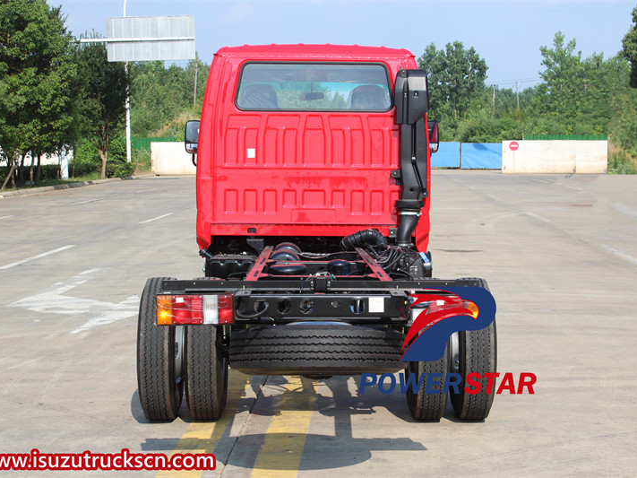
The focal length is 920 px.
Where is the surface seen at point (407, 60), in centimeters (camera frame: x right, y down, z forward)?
(74, -148, 762)

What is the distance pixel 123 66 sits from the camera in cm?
5074

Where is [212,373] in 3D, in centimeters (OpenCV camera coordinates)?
(-64, 81, 554)

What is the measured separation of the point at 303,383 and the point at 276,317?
2.37 m

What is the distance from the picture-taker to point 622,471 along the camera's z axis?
4968mm

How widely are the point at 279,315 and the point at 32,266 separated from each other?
34.5 ft

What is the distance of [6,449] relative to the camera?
5.34 metres

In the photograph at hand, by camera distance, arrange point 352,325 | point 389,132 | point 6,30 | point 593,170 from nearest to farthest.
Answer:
point 352,325 < point 389,132 < point 6,30 < point 593,170

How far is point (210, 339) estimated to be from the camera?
5.46 metres

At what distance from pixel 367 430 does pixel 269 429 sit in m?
0.62

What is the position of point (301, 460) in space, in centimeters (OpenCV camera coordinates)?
(-9, 123, 511)

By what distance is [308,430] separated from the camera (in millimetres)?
5676

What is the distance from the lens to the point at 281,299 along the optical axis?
4716 mm

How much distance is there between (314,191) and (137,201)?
78.7ft

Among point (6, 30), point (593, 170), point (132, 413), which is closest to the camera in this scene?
point (132, 413)

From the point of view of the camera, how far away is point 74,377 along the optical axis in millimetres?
7237

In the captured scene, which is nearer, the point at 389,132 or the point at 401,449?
the point at 401,449

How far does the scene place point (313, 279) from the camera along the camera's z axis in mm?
4895

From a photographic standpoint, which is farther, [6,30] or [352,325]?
[6,30]

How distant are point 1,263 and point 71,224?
22.6ft

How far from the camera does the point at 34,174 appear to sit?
44.8 m

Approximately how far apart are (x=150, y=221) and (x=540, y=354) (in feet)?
51.5

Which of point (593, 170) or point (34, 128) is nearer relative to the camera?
point (34, 128)
